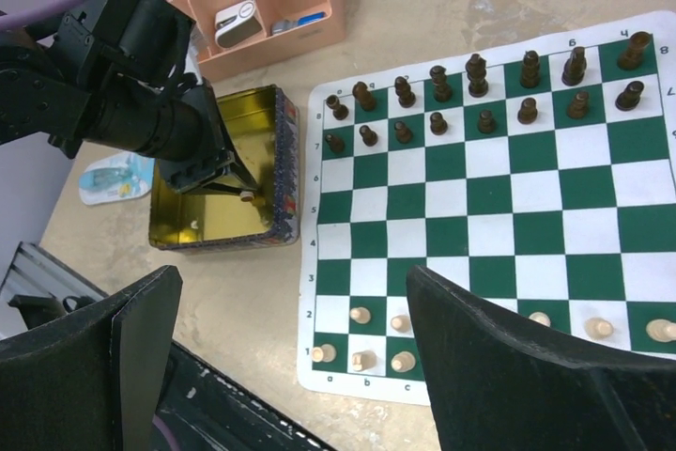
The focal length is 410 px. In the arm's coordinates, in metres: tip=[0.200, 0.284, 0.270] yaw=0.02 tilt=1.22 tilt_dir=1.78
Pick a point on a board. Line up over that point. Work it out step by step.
Board: at (536, 209)
Where the gripper would land: (426, 317)
Gap right in the image ≈ 0.101 m
Gap up in the image ≈ 0.087 m
Image right, in the arm's axes = (cos(yaw), sin(yaw)) = (cos(0.02), sin(0.02)) = (1.000, 0.020)
Image up, in the arm's axes = (-sin(yaw), cos(yaw)) = (-0.020, 1.000)
Move = gap right × image right + gap up × image up = 0.101 × (1.000, 0.020) + 0.087 × (-0.020, 1.000) = (0.099, 0.089) m
Target = tip + move = (0.200, 0.284) + (0.099, 0.089) = (0.299, 0.373) m
Length of the move = √(0.099² + 0.089²) = 0.133 m
Lined up already (within 0.02 m)? 0.133 ≥ 0.02, so no
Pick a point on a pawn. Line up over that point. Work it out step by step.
Pawn: at (627, 101)
Where the gripper would land: (426, 317)
Gap right in the image ≈ 0.175 m
Gap up in the image ≈ 0.164 m
Image right, in the arm's axes = (cos(yaw), sin(yaw)) = (cos(0.02), sin(0.02)) = (1.000, 0.020)
Image up, in the arm's axes = (-sin(yaw), cos(yaw)) = (-0.020, 1.000)
Move = gap right × image right + gap up × image up = 0.175 × (1.000, 0.020) + 0.164 × (-0.020, 1.000) = (0.172, 0.168) m
Target = tip + move = (0.200, 0.284) + (0.172, 0.168) = (0.372, 0.452) m
Length of the move = √(0.172² + 0.168²) = 0.240 m
Lined up already (within 0.02 m)? 0.240 ≥ 0.02, so no
